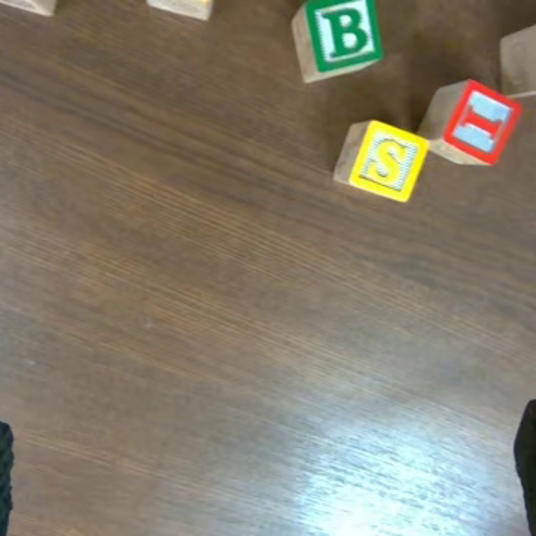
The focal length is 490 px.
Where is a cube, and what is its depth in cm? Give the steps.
Pixel: (383, 157)
Edges: (343, 146), (419, 172)
Size in the image = √((419 - 343)² + (172 - 146)²) = 80 px
Physical size ≈ 3.9 cm
Depth = focal length × physical size / size in the image = 490 × 3.9 / 80 = 23.9 cm
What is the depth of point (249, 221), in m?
0.255
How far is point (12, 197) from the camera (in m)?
0.243
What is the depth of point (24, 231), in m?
0.247
